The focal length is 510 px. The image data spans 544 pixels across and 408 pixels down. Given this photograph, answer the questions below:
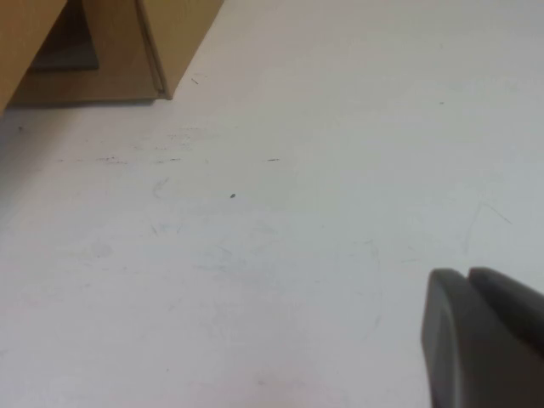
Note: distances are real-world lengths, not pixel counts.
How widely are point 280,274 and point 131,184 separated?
0.505 feet

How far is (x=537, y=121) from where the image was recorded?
0.382 m

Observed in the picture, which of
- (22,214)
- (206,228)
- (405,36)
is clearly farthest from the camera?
(405,36)

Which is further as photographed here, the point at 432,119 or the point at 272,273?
the point at 432,119

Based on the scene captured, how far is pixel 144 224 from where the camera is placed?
35.2 centimetres

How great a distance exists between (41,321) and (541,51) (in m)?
0.460

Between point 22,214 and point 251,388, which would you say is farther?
point 22,214

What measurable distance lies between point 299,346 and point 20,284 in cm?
18.3

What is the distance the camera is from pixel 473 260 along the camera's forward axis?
29.0 centimetres

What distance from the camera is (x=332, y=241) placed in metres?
0.315

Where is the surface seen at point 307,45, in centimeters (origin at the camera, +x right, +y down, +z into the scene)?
(4.5, -17.7, 53.6)

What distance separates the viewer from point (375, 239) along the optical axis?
0.312m

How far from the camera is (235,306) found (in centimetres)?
28.7

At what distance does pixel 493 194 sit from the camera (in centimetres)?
32.9

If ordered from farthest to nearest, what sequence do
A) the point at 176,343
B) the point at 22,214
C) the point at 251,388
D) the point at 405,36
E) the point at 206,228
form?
the point at 405,36 > the point at 22,214 > the point at 206,228 > the point at 176,343 > the point at 251,388

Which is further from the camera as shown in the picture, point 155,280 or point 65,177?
point 65,177

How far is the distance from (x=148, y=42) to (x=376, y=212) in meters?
0.254

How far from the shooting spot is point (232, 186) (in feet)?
1.218

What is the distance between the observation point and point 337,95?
450 millimetres

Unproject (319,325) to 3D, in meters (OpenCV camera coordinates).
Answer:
(0.029, 0.058, 0.270)

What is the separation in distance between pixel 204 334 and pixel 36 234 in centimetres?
16.0

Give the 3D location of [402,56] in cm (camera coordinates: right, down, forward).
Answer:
(13.1, -15.0, 48.8)

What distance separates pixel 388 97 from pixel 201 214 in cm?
19.7
